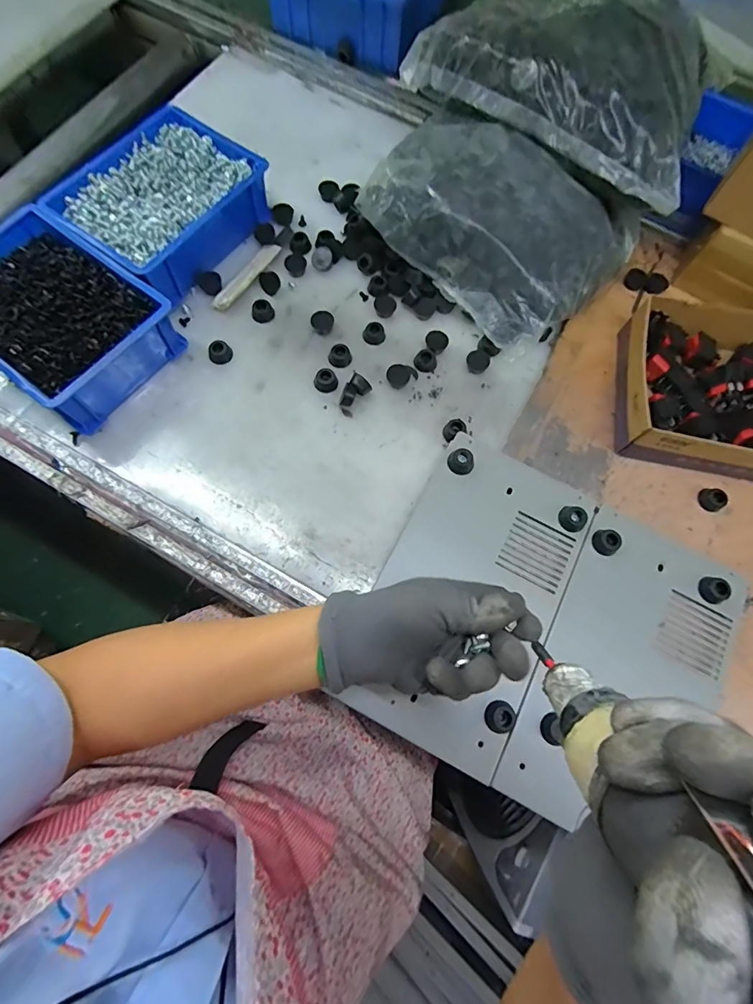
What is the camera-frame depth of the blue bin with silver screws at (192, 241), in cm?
51.9
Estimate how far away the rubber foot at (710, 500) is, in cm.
46.7
